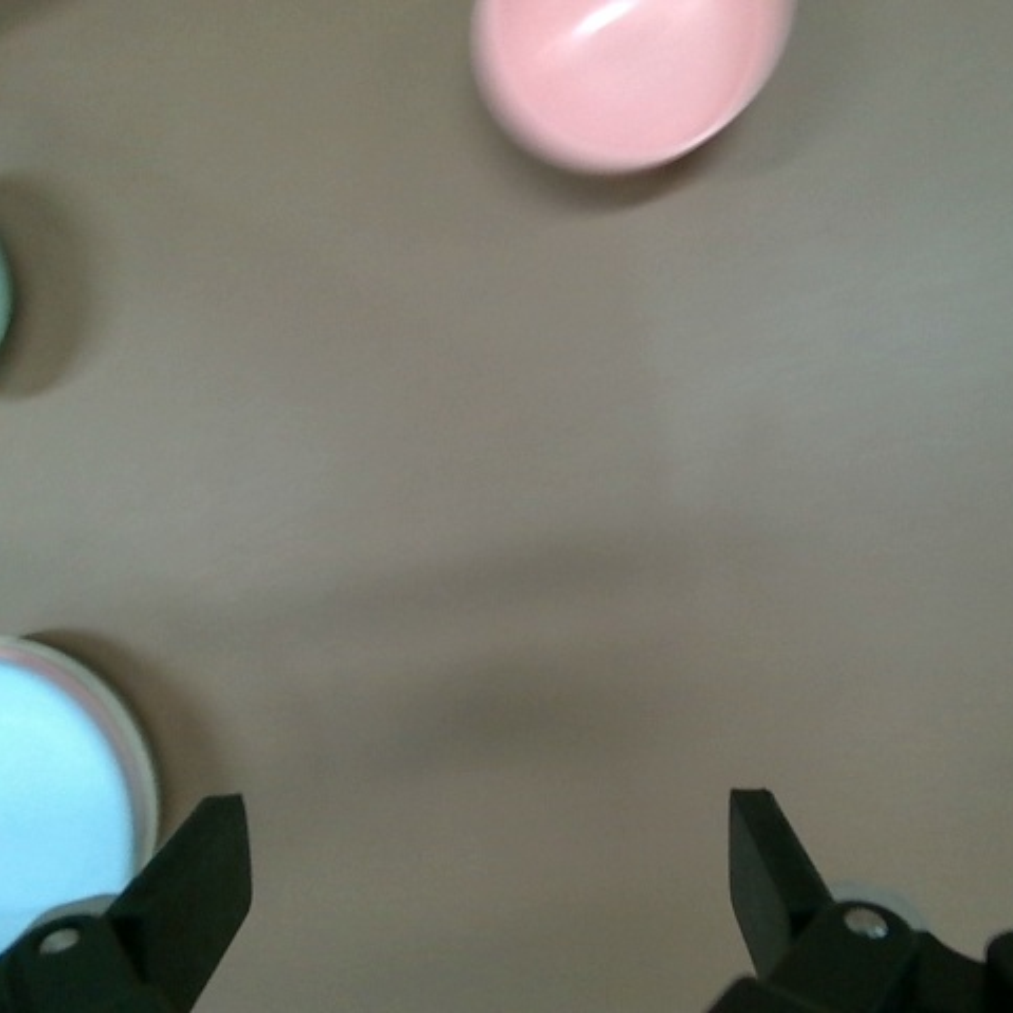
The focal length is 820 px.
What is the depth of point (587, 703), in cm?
45.0
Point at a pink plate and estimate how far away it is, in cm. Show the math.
Pixel: (606, 85)
Edges: (480, 86), (760, 86)
Apparent size = 760 - 480 = 280 px
Physical size ≈ 13.3 cm
Depth = focal length · physical size / apparent size = 820 · 13.3 / 280 = 39.0 cm
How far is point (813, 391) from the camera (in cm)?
41.6
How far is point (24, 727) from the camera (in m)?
0.484
